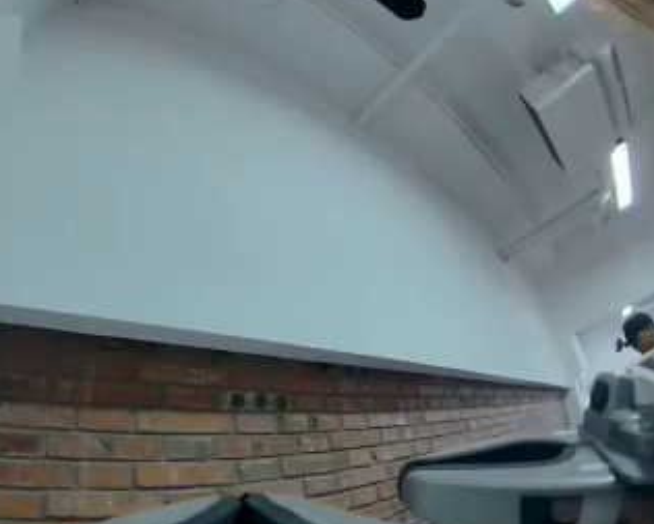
The camera depth at the spot at (212, 100) is 116.2 cm.
In this image, the depth of the spot at (195, 181) is roughly 82.1 cm.
When the spot at (361, 272) and the spot at (503, 288) are compared by camera distance, the farther is the spot at (503, 288).
The range from the camera to the spot at (321, 334) is 82.1 cm.
When the spot at (350, 467) and the spot at (73, 303) are compared by distance to the camera, the closer is the spot at (73, 303).
Taking depth into account, the spot at (361, 272) and the spot at (350, 467) are 65.2 cm apart.
